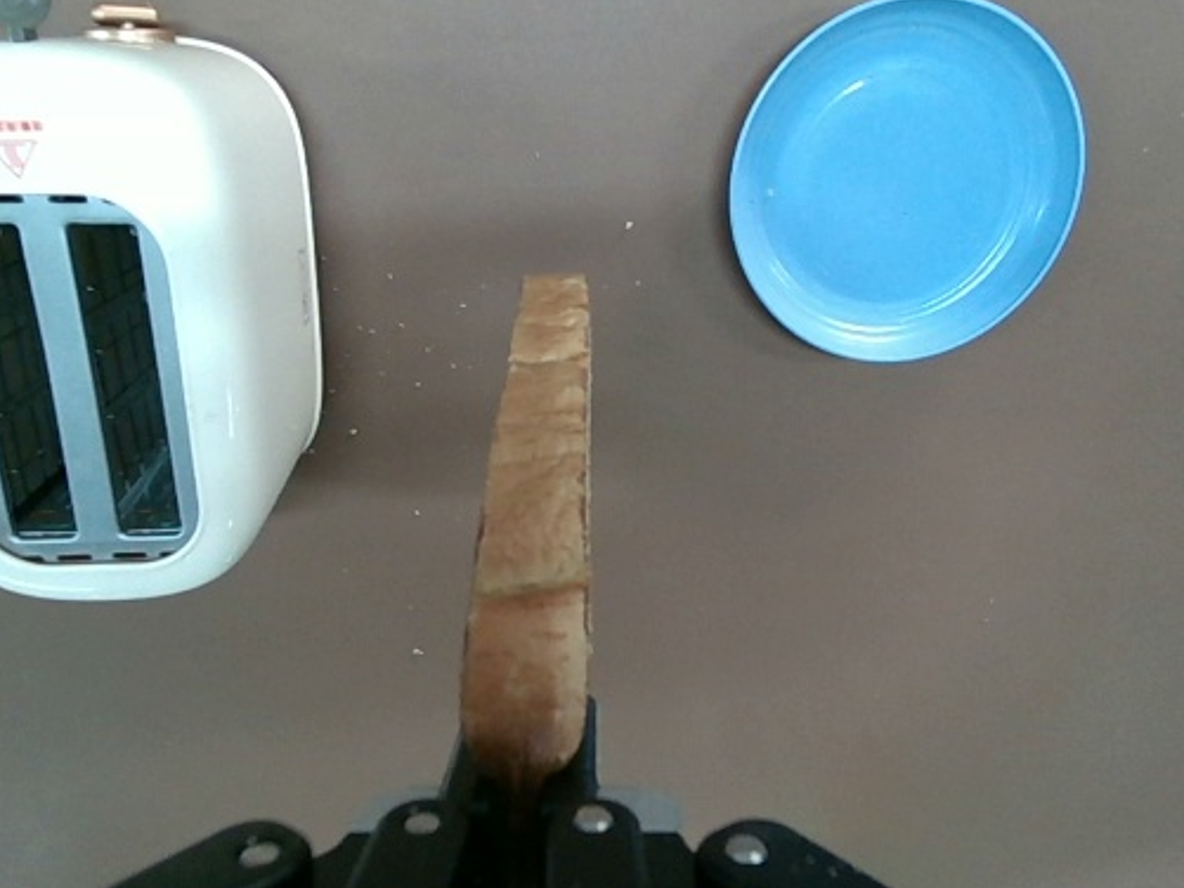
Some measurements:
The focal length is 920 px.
Pretend the robot grabs the blue plate near x=906, y=168 and brings it to the toaster. Does the gripper carry it left or right in the frame?
Left.
Look at the toaster. Is the blue plate near x=906, y=168 closer to the camera than that, or farther?
Farther.
So the gripper opens to 10 centimeters. Is the blue plate near x=906, y=168 too wide for it?
Yes.
